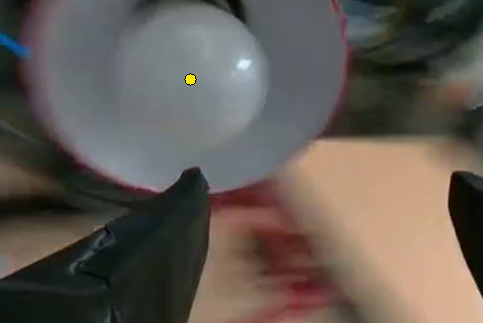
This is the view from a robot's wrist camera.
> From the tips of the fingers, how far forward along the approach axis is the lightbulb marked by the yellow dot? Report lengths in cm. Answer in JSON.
{"answer_cm": 9.7}
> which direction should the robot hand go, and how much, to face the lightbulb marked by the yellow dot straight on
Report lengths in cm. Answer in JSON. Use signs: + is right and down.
{"right_cm": -5.9, "down_cm": -0.2}
